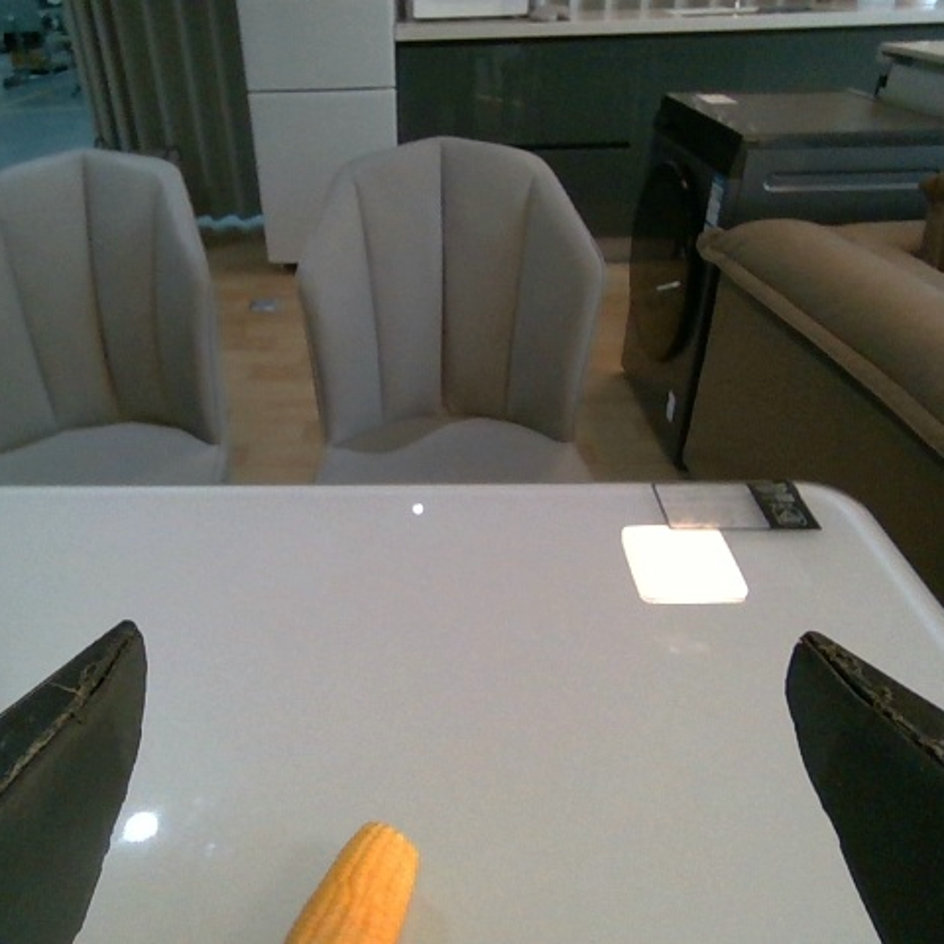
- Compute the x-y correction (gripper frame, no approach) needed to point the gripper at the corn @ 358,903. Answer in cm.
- Go 2.9 centimeters to the left and 28.8 centimeters down.
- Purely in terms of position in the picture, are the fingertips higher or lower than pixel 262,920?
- The fingertips are higher in the picture.
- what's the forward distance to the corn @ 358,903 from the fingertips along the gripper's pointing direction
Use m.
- 0.143 meters along the approach axis.
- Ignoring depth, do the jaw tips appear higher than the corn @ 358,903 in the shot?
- Yes.
